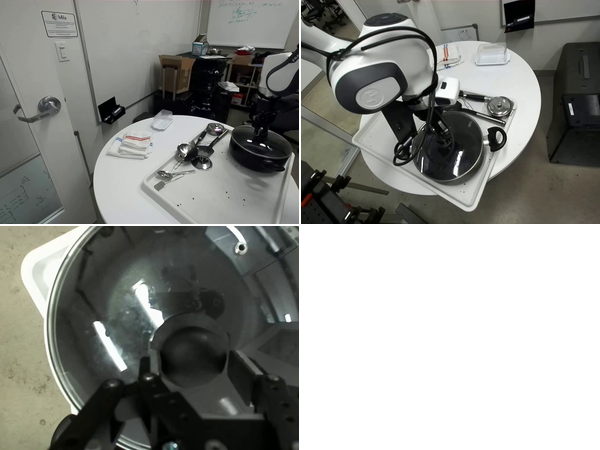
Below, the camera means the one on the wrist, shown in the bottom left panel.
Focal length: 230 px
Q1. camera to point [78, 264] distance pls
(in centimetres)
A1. ~21.0 centimetres.

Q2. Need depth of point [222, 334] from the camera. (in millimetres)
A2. ~172 millimetres.

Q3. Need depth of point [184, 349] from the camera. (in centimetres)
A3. ~16.3 centimetres.

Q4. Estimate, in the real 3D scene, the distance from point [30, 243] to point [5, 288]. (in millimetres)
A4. ~267 millimetres.

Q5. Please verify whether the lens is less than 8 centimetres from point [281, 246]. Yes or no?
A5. No.

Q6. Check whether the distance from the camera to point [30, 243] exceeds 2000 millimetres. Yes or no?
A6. No.

